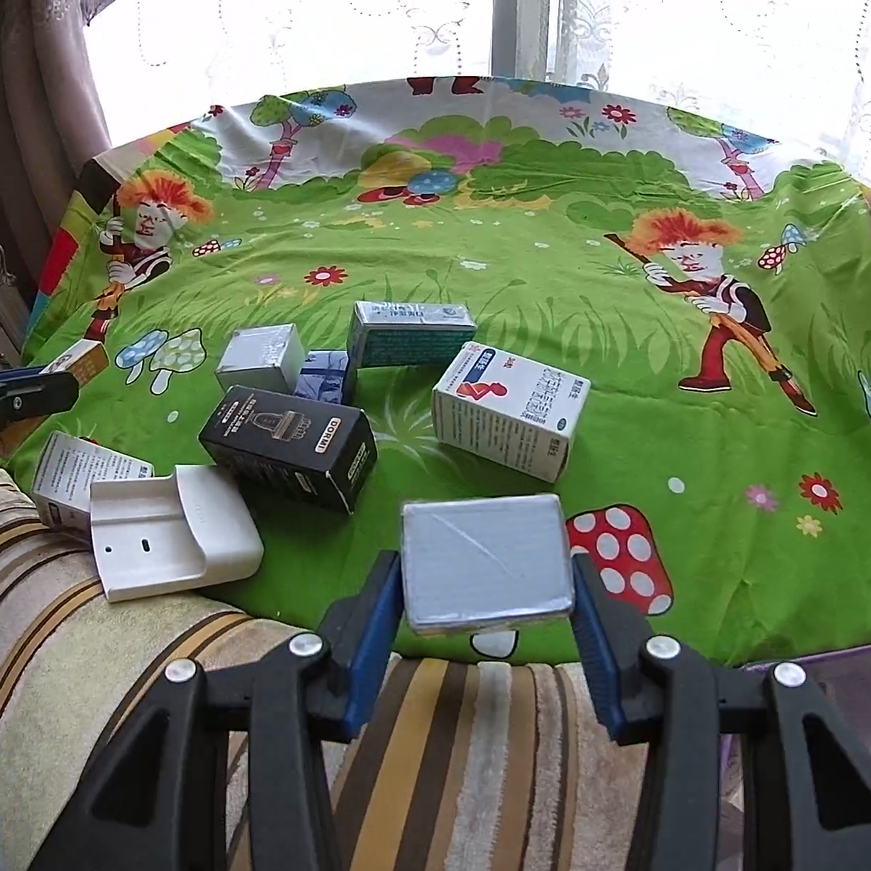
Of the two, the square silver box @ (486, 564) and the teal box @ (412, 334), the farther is the teal box.
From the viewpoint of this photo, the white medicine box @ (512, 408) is 19.9 cm away.
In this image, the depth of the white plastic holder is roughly 17.5 cm.
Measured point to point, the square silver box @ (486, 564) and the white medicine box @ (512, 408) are 10.2 cm apart.
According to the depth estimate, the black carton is 18.5 cm from the camera.
